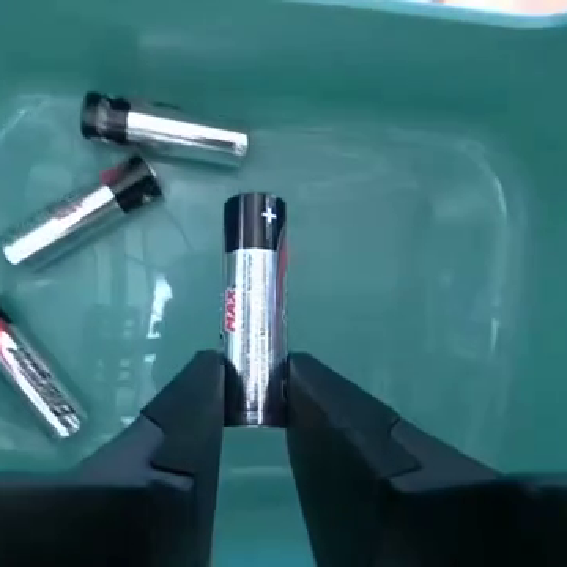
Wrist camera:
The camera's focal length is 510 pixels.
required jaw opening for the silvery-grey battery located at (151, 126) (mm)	13
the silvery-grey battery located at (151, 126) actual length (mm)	47
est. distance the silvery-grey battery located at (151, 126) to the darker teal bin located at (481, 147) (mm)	100
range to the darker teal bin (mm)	155
